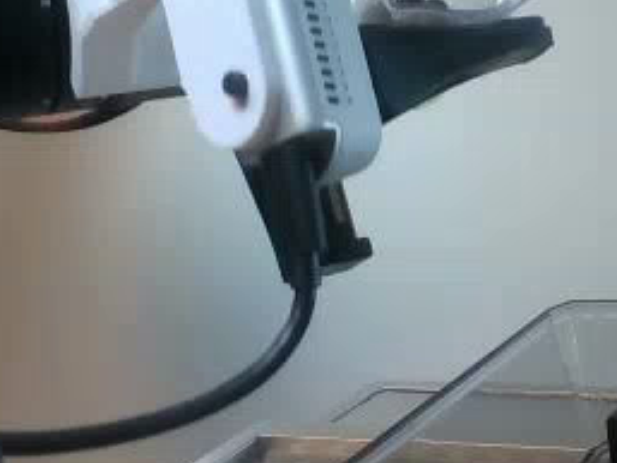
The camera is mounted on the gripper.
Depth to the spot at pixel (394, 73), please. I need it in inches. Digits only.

14.7

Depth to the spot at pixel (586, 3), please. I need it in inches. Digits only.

46.7

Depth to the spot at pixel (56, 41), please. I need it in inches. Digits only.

14.0

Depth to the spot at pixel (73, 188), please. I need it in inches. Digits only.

58.6

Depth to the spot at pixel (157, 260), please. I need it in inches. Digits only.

57.2

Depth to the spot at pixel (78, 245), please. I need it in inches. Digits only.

59.1

